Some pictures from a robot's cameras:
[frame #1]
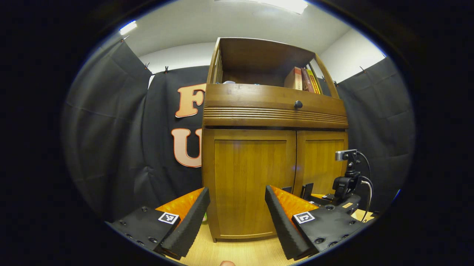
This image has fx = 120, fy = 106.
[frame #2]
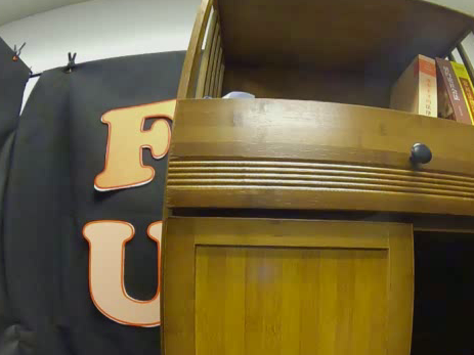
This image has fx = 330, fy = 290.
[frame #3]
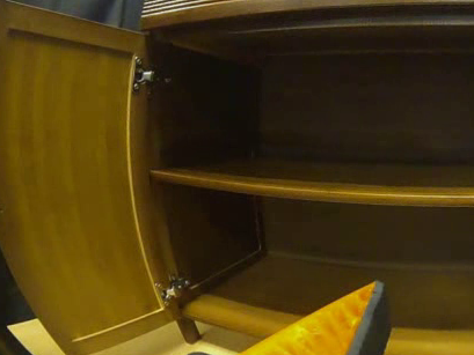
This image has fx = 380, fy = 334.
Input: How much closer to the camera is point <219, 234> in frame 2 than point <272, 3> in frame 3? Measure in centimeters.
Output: 7.6 centimeters
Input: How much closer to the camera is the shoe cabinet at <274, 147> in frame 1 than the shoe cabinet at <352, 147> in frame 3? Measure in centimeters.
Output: 42.0 centimeters
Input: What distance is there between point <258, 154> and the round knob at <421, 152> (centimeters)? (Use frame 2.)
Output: 18.3 centimeters
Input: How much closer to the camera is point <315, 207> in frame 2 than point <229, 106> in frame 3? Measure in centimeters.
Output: 45.6 centimeters
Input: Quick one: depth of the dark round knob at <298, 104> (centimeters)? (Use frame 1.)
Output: 31.1 centimeters
